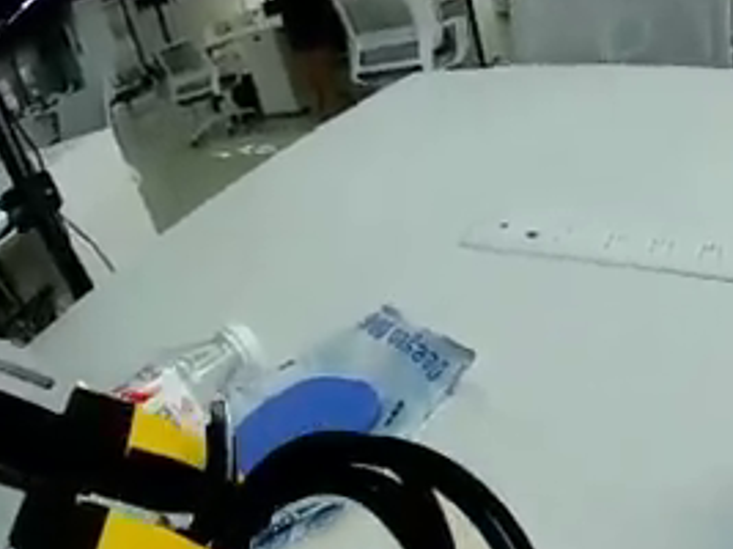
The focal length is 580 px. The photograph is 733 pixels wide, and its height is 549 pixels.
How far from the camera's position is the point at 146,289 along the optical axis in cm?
63.2

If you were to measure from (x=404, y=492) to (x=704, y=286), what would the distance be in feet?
1.072

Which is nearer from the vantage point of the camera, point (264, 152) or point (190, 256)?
point (190, 256)

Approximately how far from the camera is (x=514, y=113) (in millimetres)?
778

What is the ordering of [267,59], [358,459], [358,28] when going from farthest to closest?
1. [267,59]
2. [358,28]
3. [358,459]

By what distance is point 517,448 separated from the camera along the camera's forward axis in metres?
0.301

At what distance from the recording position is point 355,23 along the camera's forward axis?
2.931 metres

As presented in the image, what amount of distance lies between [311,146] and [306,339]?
0.510 metres

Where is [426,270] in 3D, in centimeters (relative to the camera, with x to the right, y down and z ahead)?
(5.1, -0.4, 48.5)

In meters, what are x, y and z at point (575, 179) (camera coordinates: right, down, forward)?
(0.207, -0.099, 0.551)

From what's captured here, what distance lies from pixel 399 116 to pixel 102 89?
2.454 m

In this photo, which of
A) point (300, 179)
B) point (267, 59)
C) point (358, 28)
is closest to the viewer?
point (300, 179)

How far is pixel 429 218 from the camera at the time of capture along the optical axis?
567 mm

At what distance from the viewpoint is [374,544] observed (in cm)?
27.6

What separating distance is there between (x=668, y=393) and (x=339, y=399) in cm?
20.1

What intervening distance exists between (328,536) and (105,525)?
187mm

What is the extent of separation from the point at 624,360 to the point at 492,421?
9.3 cm

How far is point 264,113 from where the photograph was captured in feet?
15.329

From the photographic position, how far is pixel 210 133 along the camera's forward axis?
4729mm

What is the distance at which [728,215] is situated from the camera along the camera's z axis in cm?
42.8

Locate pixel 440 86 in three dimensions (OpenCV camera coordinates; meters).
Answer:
(0.128, -0.344, 1.010)

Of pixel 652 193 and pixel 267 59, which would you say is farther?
pixel 267 59

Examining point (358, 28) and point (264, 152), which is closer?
point (358, 28)
